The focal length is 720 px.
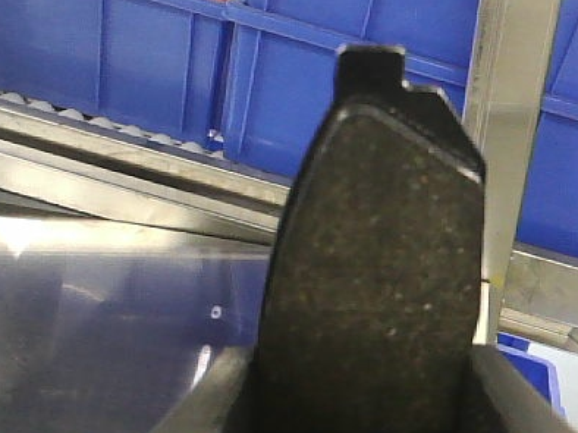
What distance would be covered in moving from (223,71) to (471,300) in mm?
732

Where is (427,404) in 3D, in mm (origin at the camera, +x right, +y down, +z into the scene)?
(22, 30, 114)

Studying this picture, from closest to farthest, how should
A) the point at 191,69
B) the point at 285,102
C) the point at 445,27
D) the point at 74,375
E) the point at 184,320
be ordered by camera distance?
the point at 74,375, the point at 184,320, the point at 445,27, the point at 285,102, the point at 191,69

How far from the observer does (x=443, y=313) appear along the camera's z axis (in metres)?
0.112

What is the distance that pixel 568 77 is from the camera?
67.0cm

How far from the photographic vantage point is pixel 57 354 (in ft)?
1.845

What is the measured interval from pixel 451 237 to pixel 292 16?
633 mm

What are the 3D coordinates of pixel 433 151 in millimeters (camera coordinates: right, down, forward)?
(22, -10, 110)

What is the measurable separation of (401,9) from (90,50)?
1.176 feet

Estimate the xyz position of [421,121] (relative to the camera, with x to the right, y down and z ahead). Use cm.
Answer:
(2.1, -1.5, 11.1)

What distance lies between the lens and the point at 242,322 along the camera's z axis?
23.83 inches

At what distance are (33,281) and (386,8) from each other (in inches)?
15.94

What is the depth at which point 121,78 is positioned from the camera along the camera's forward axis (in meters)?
0.838

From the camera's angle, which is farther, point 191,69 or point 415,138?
point 191,69

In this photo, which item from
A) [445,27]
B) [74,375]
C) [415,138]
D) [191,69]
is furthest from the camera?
[191,69]

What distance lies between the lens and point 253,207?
754mm

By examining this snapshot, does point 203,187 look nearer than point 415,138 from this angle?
No

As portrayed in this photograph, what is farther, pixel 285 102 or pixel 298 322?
pixel 285 102

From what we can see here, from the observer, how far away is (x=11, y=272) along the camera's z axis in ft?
2.172

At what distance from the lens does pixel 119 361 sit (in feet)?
1.823

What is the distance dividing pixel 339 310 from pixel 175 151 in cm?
67.4

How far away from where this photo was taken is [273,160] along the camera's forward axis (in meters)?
0.786
